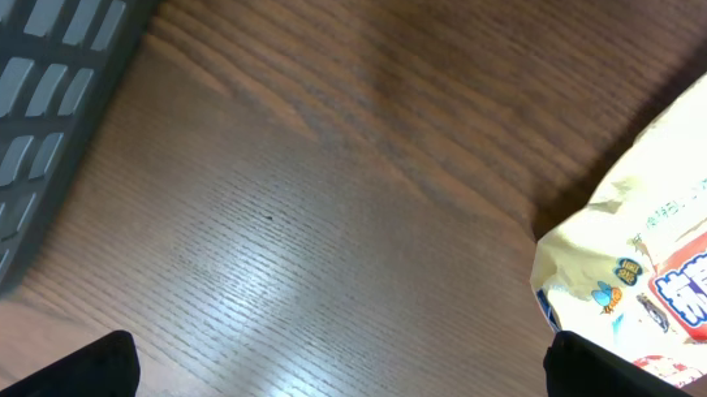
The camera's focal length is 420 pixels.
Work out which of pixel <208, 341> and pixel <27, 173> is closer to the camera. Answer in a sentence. Pixel <208, 341> and pixel <27, 173> differ in depth, and the closer of them is pixel <27, 173>.
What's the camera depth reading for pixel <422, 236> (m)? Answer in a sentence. Judging by eye, pixel <422, 236> is 0.260m from the camera.
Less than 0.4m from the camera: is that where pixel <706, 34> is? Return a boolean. True
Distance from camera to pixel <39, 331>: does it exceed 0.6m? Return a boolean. False
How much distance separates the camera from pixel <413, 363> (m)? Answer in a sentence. Judging by eye, pixel <413, 363> is 0.271m from the camera.
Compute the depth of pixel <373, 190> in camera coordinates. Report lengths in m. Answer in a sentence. In this image, the depth of pixel <373, 190> is roughly 0.257m.
